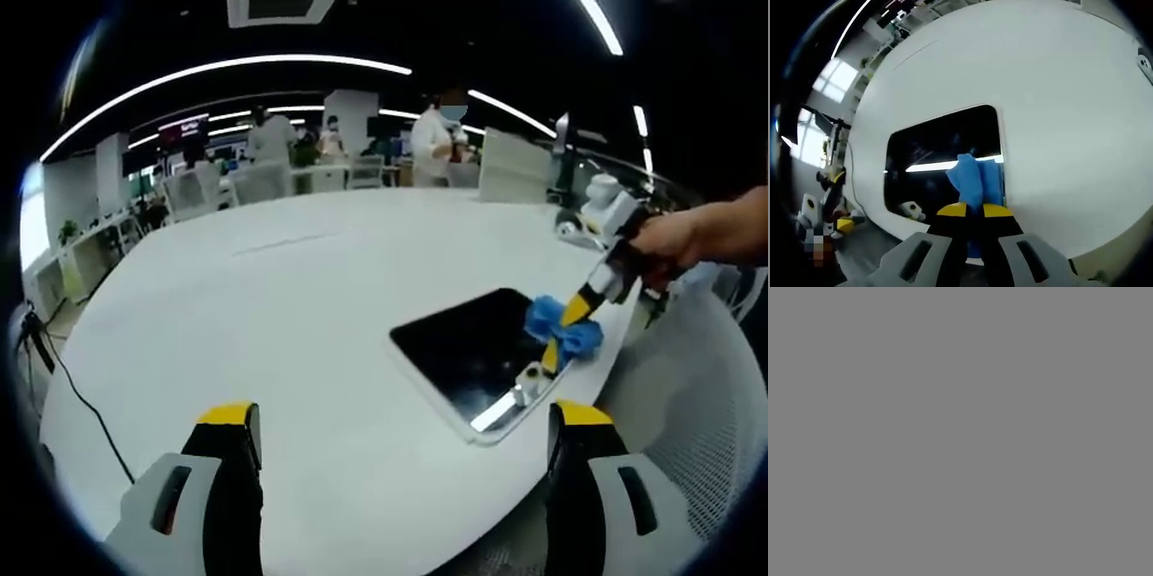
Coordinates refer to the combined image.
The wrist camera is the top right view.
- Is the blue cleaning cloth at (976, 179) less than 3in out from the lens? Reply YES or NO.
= NO
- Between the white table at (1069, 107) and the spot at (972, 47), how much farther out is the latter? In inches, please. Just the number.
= 4.2
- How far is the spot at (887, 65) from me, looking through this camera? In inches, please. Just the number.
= 21.2
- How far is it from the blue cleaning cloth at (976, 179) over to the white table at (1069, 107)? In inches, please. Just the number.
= 5.6
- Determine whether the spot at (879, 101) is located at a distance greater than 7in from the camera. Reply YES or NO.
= YES
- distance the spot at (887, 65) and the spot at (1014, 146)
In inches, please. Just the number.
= 33.5
